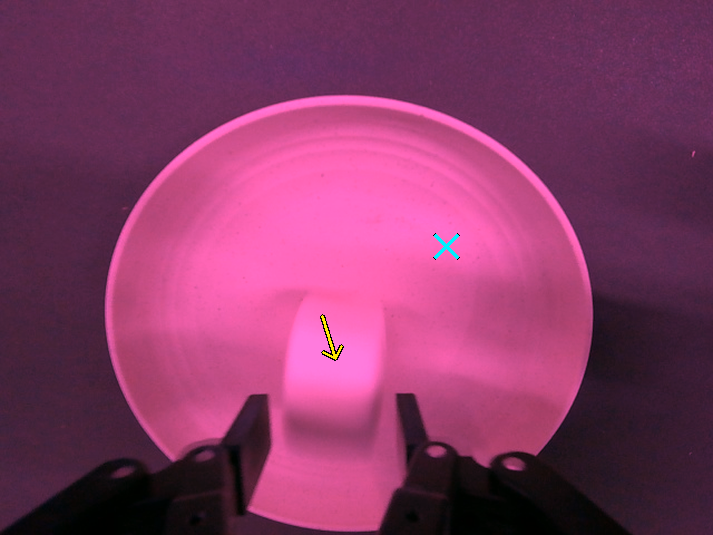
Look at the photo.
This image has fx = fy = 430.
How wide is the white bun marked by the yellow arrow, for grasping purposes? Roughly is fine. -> ~36mm.
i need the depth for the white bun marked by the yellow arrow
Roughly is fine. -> ~158mm.
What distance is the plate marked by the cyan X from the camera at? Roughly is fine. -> ~180mm.
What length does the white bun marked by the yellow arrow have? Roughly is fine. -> ~52mm.
